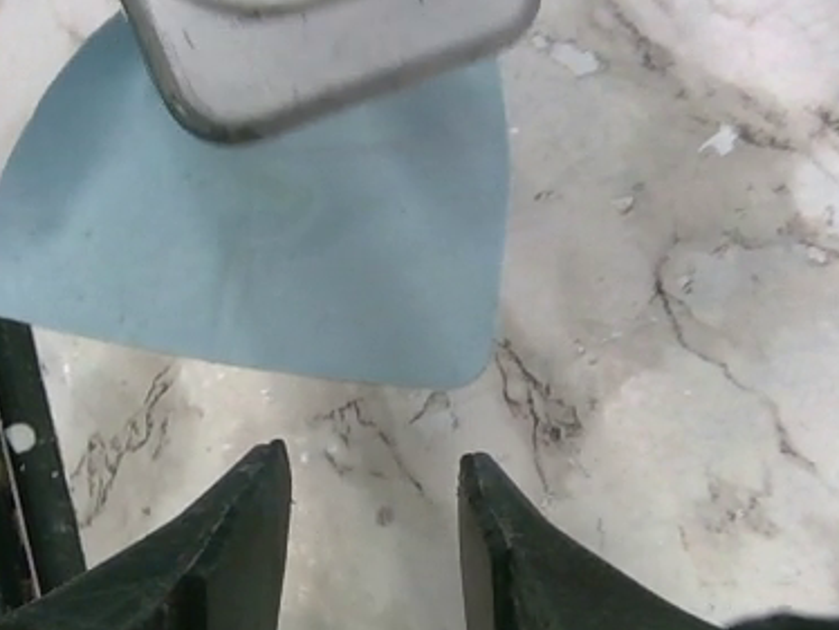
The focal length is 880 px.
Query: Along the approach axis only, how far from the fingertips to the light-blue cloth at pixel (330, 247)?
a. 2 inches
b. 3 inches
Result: b. 3 inches
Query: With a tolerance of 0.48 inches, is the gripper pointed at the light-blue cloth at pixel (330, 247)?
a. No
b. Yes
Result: a. No
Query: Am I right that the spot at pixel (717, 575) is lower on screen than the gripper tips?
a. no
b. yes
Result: b. yes
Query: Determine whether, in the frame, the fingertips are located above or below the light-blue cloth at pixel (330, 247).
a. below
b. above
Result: a. below
